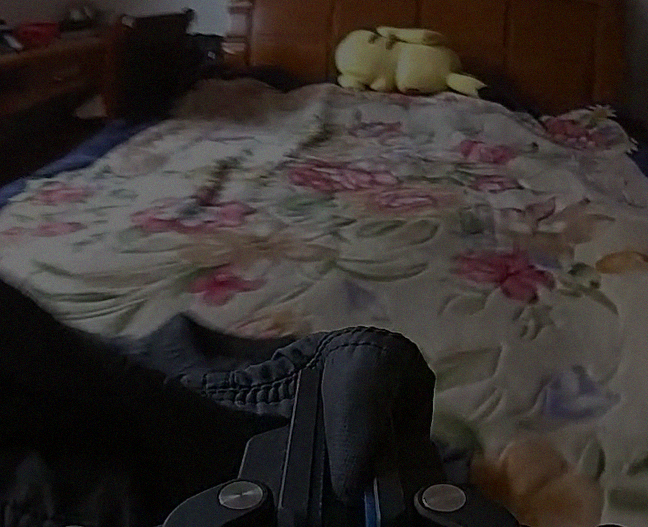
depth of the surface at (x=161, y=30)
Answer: 1.58 meters
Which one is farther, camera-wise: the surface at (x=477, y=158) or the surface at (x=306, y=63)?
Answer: the surface at (x=306, y=63)
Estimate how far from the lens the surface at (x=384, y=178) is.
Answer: 1.10 meters
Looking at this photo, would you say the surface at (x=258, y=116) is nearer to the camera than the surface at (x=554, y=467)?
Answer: no
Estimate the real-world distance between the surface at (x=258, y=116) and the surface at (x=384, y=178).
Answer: 0.59 meters
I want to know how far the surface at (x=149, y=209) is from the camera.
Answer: 0.96 meters
